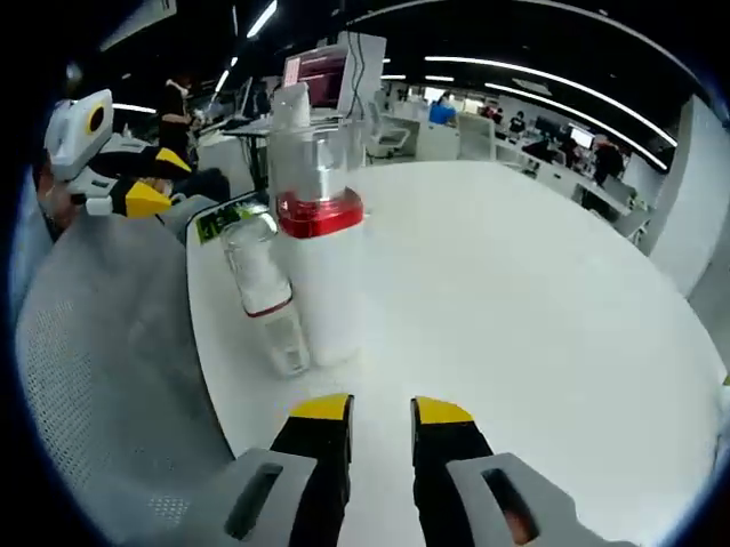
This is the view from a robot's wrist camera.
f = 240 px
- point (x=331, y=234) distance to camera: 105 millimeters
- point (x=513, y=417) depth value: 141 millimeters
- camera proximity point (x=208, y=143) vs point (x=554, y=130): point (x=208, y=143)
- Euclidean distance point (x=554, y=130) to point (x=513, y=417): 5354 millimeters
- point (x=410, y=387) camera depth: 168 millimeters
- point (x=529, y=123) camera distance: 3327 millimeters
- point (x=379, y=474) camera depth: 117 millimeters
